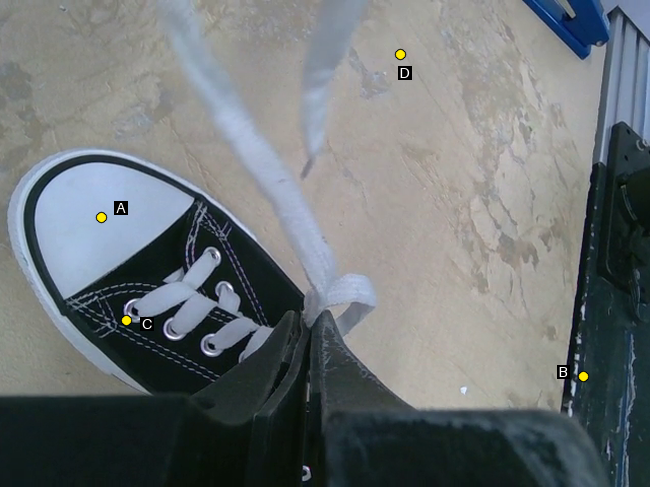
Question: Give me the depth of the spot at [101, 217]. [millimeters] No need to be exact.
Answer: Roughly 181 mm.

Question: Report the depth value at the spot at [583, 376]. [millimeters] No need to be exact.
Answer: Roughly 347 mm.

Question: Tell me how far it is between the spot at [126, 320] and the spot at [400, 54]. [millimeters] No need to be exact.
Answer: Roughly 291 mm.

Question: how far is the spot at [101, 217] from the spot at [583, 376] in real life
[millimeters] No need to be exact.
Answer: Roughly 365 mm.

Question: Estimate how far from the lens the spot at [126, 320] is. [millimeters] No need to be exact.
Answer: Roughly 173 mm.

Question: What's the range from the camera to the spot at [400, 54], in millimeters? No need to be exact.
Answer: Roughly 351 mm.

